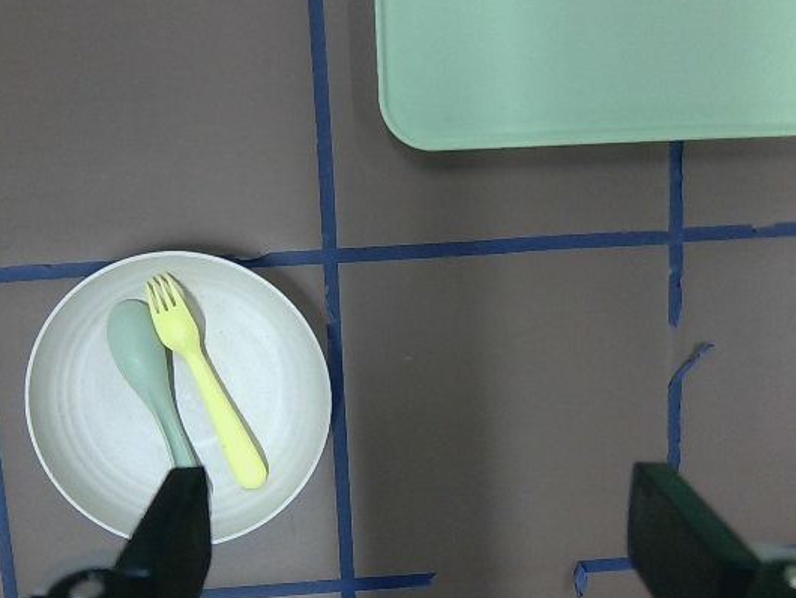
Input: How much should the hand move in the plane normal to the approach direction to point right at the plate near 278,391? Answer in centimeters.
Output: The in-plane displacement from the gripper axis to the plate near 278,391 amounts to 7.9 cm to the left and 8.2 cm down.
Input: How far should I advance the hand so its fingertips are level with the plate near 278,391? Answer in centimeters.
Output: Along where the gripper points, the separation between its tips and the plate near 278,391 is 31.4 cm.
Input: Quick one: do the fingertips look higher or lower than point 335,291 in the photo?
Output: The fingertips are lower in the photo.
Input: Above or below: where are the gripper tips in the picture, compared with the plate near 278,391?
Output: The gripper tips appear below the plate near 278,391 in the picture.
